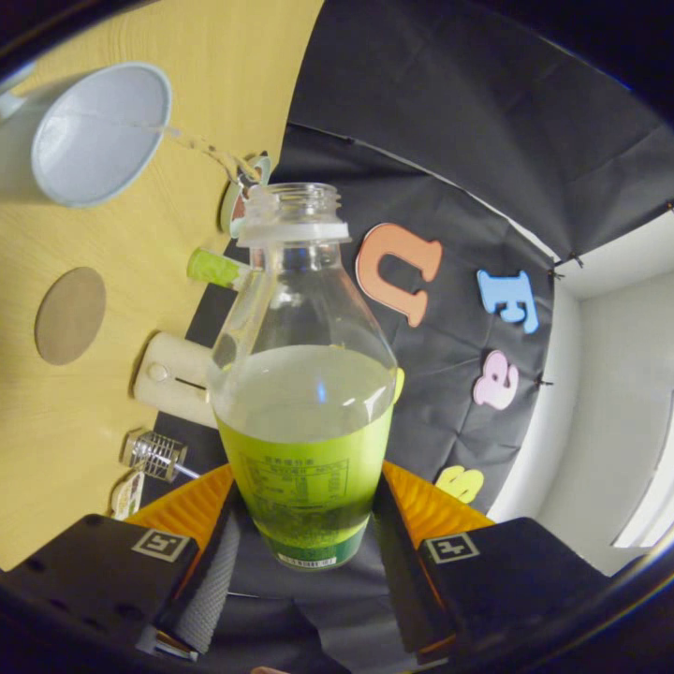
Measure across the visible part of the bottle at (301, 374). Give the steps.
Physical span ≈ 5.8 cm
Edges: (211, 358), (394, 392)
Span in pixels = √((394 - 211)² + (392 - 358)²) = 186 px
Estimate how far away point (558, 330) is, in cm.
117.1
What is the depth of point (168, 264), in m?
0.490
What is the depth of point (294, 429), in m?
0.080
